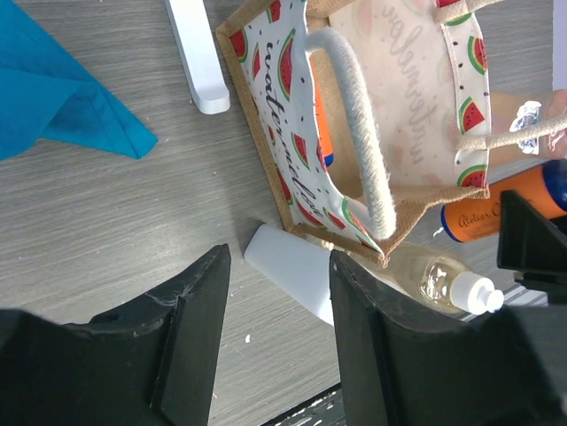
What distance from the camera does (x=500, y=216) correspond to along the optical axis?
36.0cm

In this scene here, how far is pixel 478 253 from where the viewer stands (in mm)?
541

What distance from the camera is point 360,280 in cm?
10.4

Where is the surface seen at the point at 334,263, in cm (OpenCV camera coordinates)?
(1.9, 1.8, 13.2)

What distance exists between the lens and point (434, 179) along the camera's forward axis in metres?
0.343

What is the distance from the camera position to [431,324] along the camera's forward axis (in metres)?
0.070

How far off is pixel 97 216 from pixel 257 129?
0.560 feet

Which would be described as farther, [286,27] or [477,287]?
[477,287]

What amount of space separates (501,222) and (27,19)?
46.3 centimetres

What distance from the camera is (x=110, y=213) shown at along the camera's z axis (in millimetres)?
312

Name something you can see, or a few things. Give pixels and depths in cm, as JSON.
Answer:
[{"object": "bag", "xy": [354, 106], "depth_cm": 12.5}, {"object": "white bottle", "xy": [292, 271], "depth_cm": 27.5}]

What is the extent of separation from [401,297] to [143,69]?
0.305 m

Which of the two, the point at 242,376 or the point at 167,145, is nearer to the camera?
the point at 167,145

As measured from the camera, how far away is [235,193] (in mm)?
358

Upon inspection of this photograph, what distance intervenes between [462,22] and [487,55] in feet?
0.886

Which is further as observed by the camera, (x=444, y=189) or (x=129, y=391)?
(x=444, y=189)

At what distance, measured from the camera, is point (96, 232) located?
309 millimetres

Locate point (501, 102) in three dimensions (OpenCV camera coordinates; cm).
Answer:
(21.7, -11.1, 34.1)
